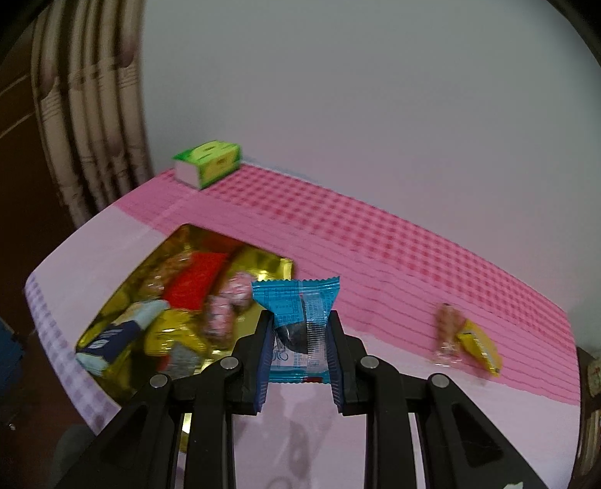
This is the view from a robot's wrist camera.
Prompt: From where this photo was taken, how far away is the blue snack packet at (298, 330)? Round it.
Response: Roughly 4 in

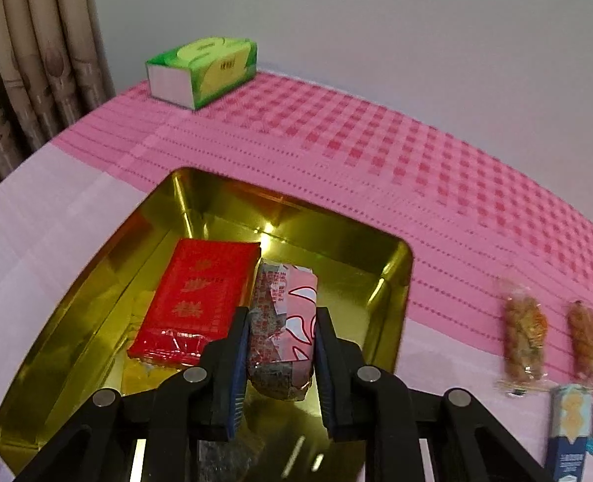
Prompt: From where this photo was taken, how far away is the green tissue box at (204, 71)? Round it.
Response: Roughly 13 in

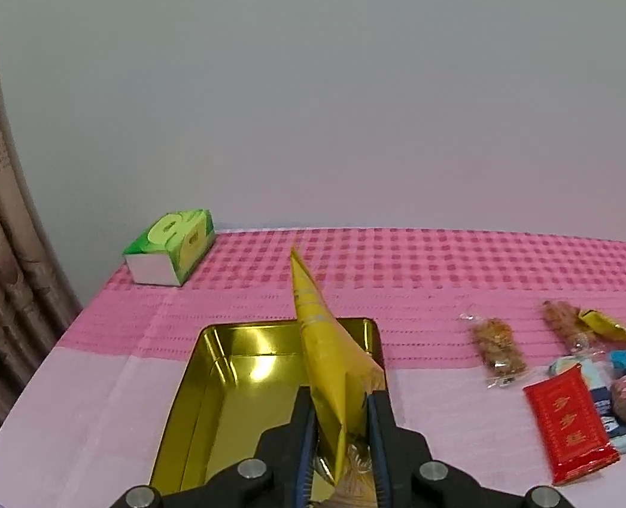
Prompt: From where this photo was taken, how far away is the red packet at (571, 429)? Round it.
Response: Roughly 9 in

